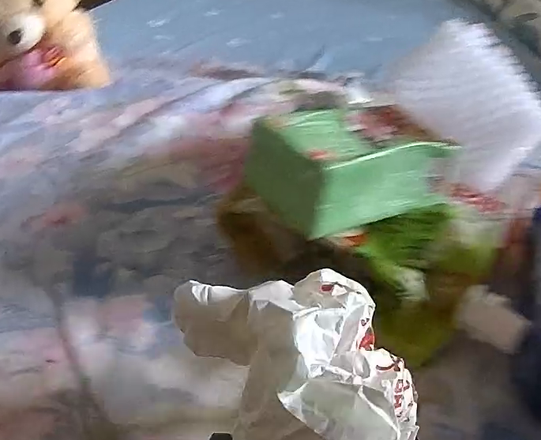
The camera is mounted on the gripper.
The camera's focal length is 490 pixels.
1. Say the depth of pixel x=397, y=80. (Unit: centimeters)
Roughly 24.2 centimeters from the viewpoint.
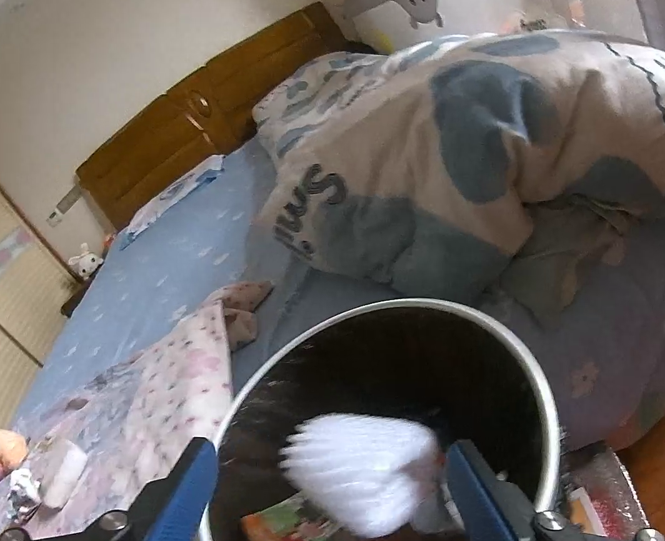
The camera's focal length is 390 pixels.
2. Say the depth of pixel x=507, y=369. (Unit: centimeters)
Roughly 17.9 centimeters from the viewpoint.
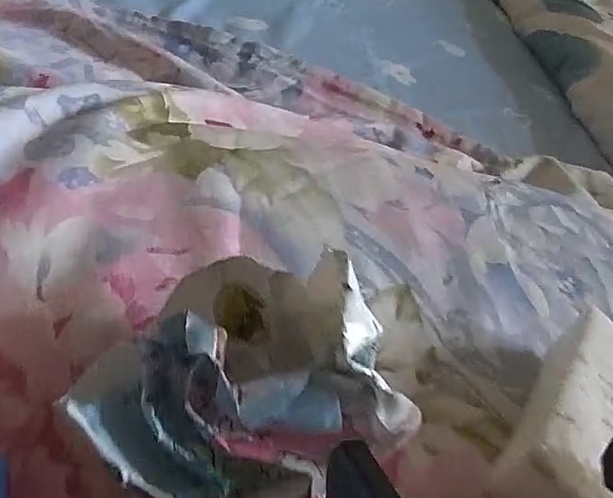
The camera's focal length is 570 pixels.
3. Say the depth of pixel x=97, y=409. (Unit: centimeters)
Roughly 11.2 centimeters from the viewpoint.
